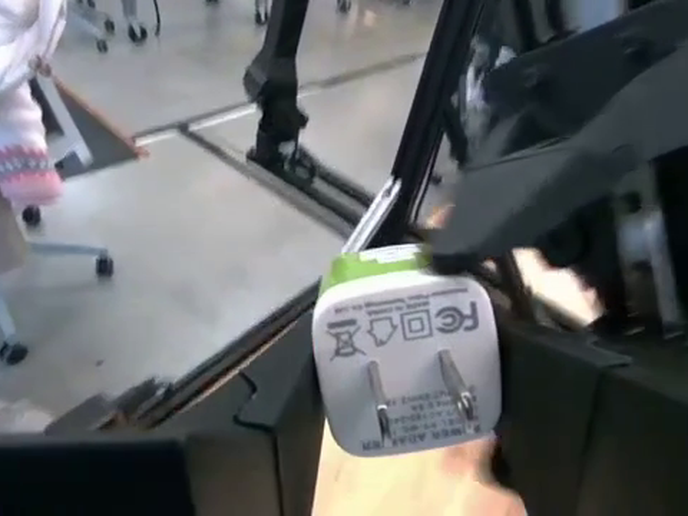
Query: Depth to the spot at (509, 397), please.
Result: ~8.2 cm.
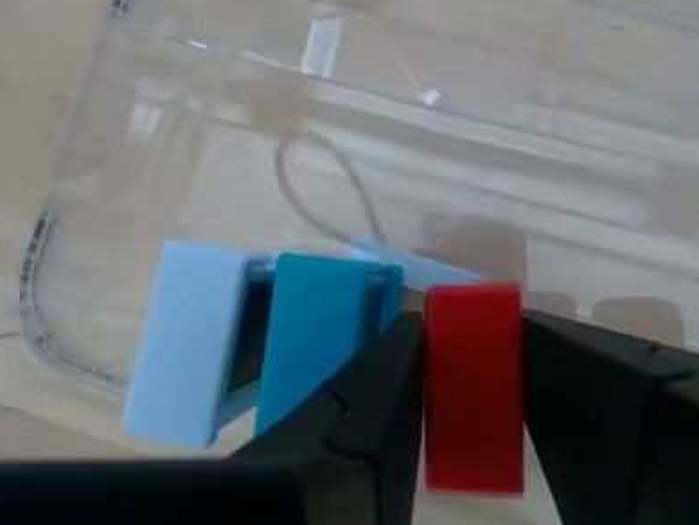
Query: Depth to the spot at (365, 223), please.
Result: ~16.6 cm.
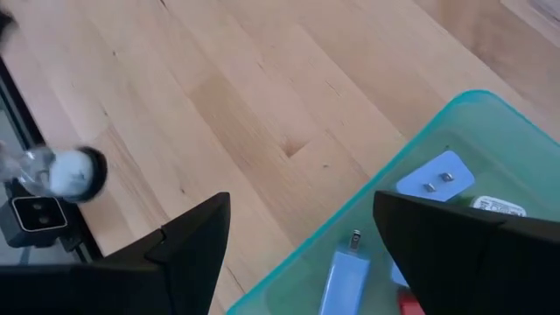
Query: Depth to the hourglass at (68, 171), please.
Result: ~22.5 cm.
